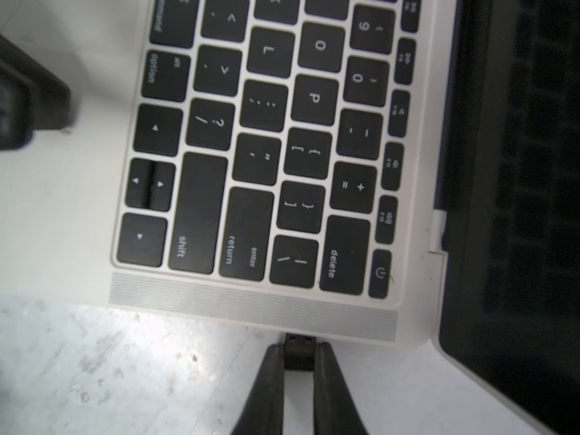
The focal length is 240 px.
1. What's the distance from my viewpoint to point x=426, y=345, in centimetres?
It's 9.5 cm away.
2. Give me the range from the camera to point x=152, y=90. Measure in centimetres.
About 8.6 cm from the camera.
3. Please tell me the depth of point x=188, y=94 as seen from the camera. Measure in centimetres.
8.7 cm or so.
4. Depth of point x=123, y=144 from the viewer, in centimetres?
The camera is 8.7 cm from point x=123, y=144.
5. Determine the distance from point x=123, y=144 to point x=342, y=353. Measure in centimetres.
~10.8 cm
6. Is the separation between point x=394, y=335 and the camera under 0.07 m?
No.
